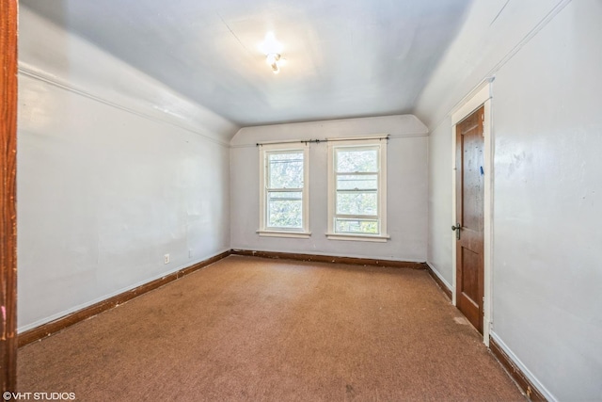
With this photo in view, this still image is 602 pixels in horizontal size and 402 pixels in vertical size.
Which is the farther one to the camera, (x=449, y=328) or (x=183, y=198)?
(x=183, y=198)

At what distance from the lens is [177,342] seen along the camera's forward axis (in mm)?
1978

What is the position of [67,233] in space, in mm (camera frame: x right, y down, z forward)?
(-2110, 297, 2203)

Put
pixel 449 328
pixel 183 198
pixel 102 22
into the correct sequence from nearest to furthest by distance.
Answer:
pixel 102 22, pixel 449 328, pixel 183 198

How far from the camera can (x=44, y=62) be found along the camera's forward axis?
1.97 m

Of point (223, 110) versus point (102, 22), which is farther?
point (223, 110)

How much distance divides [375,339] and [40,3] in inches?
135

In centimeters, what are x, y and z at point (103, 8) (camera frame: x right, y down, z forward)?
(-136, -133, 168)

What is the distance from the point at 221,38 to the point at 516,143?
2.31 meters

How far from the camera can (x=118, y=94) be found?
260 centimetres

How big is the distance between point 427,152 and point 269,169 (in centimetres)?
275

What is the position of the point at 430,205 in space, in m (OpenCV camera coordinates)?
(1.99, 0.07, 3.75)

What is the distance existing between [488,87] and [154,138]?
3536 mm

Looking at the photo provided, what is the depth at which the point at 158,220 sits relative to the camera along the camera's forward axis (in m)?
3.18

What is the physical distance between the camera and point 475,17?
171 centimetres

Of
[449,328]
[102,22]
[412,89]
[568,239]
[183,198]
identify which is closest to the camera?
[568,239]

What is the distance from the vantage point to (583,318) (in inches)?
43.9

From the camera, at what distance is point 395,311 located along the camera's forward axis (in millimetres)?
2527

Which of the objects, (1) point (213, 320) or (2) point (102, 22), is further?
(1) point (213, 320)

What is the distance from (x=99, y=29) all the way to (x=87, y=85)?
2.16ft

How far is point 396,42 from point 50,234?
11.1ft

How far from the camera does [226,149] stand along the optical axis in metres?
4.71

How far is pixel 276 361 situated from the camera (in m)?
1.75
